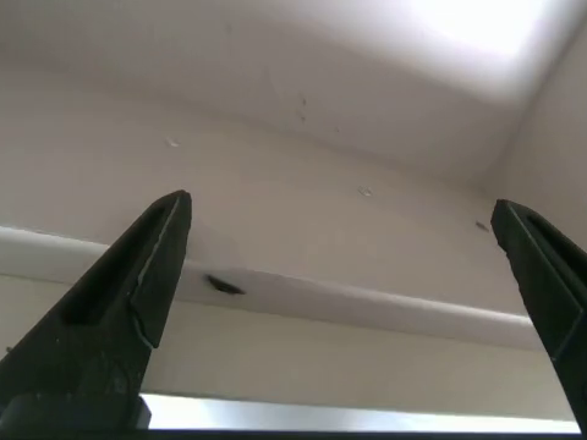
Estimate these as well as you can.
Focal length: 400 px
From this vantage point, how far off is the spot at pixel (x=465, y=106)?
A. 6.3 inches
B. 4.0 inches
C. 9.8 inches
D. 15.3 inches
C. 9.8 inches
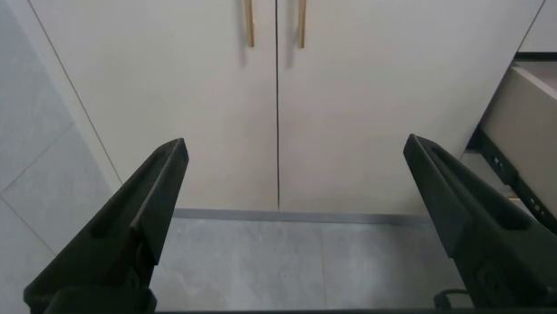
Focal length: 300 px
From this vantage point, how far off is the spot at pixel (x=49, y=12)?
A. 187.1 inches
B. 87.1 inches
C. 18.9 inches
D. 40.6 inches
C. 18.9 inches
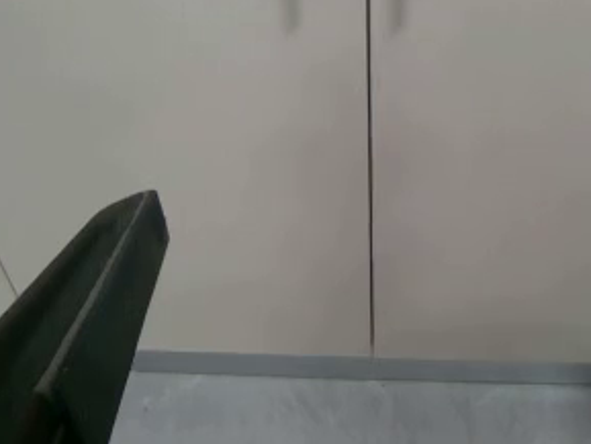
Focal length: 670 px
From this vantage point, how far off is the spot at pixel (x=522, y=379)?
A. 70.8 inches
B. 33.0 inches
B. 33.0 inches
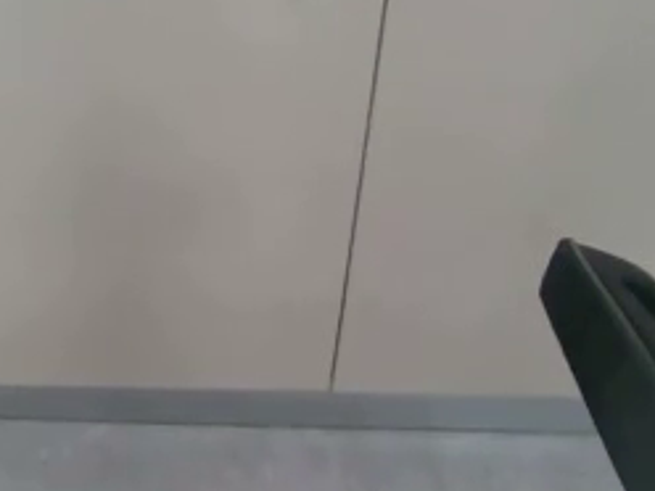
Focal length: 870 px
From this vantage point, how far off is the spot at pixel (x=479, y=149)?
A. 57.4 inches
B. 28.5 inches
B. 28.5 inches
